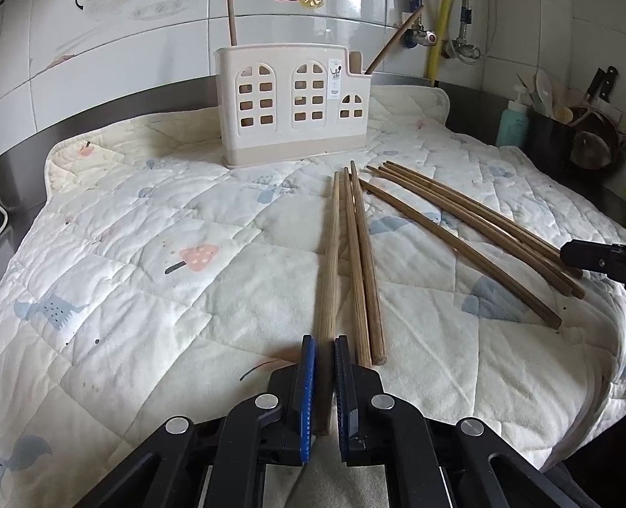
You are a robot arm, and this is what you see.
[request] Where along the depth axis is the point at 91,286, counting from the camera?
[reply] 6 inches
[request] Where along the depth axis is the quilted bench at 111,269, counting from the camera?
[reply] 7 inches
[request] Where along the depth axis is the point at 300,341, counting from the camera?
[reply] 5 inches
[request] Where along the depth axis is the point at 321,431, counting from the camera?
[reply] 4 inches
